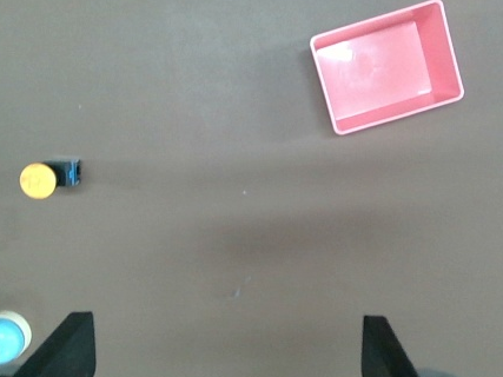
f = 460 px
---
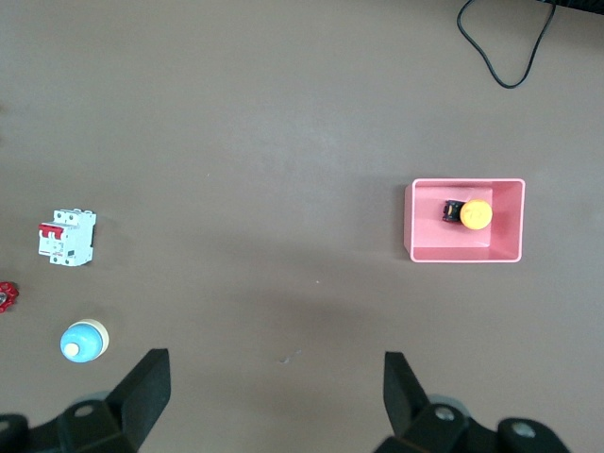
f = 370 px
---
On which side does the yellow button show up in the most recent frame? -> right
